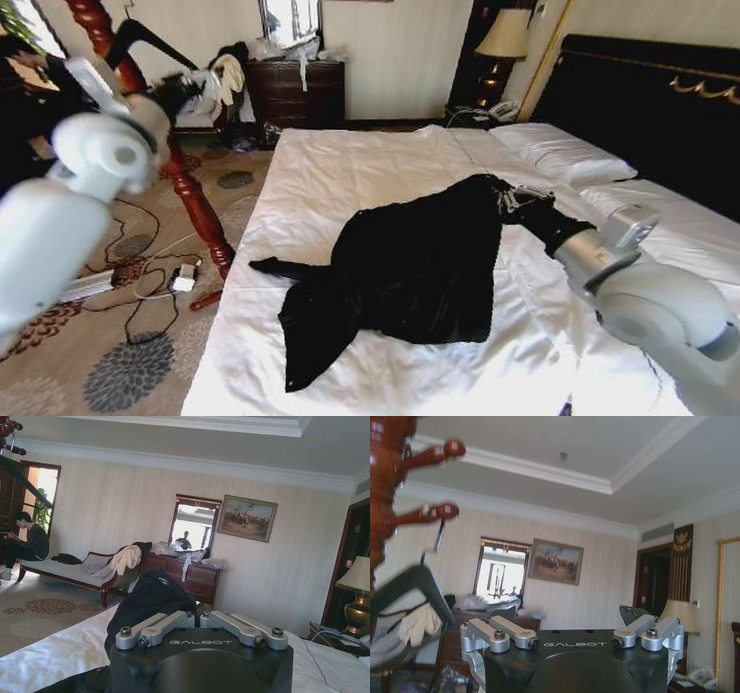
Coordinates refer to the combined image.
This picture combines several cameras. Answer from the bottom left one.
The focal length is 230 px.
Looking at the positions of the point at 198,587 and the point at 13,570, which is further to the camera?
the point at 13,570

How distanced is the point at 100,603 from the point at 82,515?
70.46 inches

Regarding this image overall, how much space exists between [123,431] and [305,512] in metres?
2.90

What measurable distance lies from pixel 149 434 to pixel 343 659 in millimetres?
3255

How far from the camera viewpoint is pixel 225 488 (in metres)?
3.63

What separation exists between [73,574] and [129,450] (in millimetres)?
2308

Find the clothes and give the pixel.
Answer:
[151, 596]

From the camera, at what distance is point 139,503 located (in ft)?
12.99

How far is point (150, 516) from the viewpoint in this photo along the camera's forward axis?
391.8 cm

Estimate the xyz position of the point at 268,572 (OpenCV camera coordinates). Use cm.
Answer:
(133.5, 24.6, 350.2)

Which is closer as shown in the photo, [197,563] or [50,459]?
[197,563]

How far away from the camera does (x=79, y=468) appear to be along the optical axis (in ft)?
13.89

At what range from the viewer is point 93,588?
10.870ft

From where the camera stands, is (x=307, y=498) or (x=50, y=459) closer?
(x=307, y=498)

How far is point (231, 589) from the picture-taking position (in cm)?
362.9

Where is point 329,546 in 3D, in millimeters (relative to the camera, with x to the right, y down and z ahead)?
(2169, -150, 3304)

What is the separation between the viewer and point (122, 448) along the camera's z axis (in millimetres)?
3916

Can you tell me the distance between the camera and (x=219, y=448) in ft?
10.29
